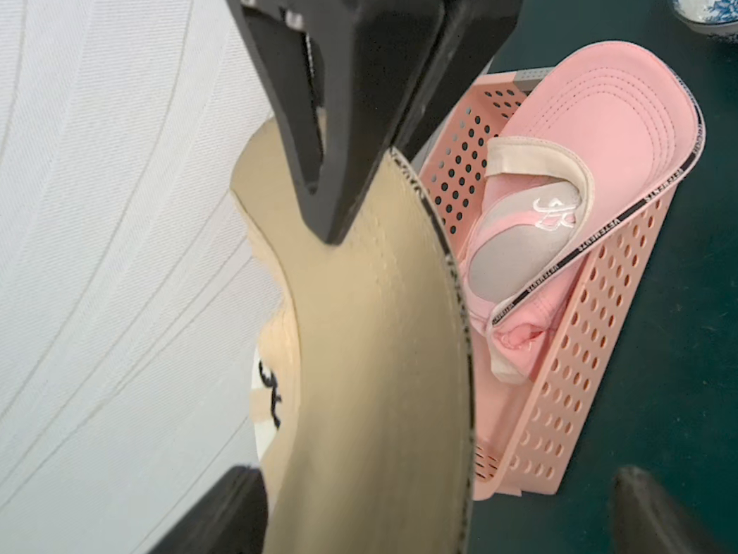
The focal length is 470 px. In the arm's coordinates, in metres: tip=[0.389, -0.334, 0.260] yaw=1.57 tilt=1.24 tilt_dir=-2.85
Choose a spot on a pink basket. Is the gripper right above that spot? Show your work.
Pink basket: pixel (530, 419)
Spot straight below the gripper: (436, 495)
Error right in the image ≈ -0.075 m, ignoring height (the point only appears right of the landing spot because of the viewpoint)
Error up in the image ≈ 0.070 m
Image right, in the arm's axes = (cos(yaw), sin(yaw)) = (cos(1.57), sin(1.57)) = (0.001, 1.000)
Image up, in the arm's axes = (-sin(yaw), cos(yaw)) = (-1.000, 0.001)
Move = error right × image right + error up × image up = -0.075 × (0.001, 1.000) + 0.070 × (-1.000, 0.001) = (-0.070, -0.075) m
Target = tip + move = (0.389, -0.334) + (-0.070, -0.075) = (0.319, -0.409) m
Length of the move = √((-0.070)² + (-0.075)²) = 0.103 m
Lined up (within 0.02 m)? 0.103 ≥ 0.02, so no
